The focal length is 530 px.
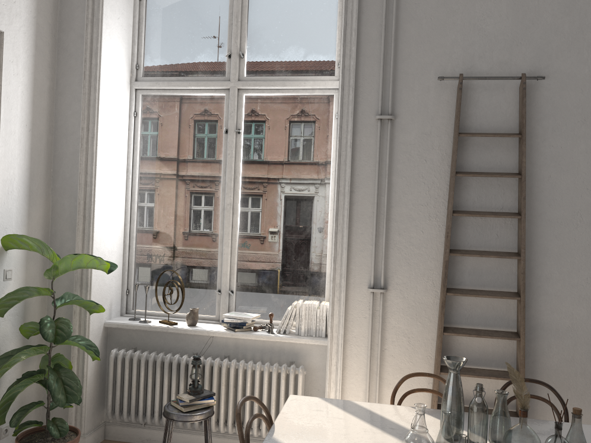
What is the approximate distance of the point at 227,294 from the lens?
422 cm

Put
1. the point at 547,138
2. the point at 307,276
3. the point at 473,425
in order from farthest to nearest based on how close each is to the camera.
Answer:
the point at 307,276, the point at 547,138, the point at 473,425

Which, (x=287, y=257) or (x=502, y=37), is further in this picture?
(x=287, y=257)

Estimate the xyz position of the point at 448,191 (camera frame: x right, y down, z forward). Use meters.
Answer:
(1.01, -0.20, 3.49)

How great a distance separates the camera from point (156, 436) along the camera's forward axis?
4079mm

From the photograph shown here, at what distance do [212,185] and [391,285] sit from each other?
1.69 m

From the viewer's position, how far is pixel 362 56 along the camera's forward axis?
11.8 ft

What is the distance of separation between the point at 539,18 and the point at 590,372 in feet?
7.50

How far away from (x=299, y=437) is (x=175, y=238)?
232 centimetres

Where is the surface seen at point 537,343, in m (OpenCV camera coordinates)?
(1.56, 0.78, 3.38)

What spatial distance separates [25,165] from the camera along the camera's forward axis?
12.1 ft

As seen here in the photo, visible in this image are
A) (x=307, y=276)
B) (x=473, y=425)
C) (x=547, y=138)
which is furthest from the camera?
(x=307, y=276)

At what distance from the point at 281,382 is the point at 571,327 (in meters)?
1.96

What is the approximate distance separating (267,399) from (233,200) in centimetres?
155

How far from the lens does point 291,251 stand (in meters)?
4.18

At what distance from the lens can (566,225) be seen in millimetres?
3363

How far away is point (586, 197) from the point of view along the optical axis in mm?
3346

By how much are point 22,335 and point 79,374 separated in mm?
508

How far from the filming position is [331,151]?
13.5ft

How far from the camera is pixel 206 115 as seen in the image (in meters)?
4.31

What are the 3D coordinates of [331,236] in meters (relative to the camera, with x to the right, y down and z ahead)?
(0.28, 0.12, 4.11)

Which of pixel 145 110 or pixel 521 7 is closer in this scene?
pixel 521 7

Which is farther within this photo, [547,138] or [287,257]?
[287,257]
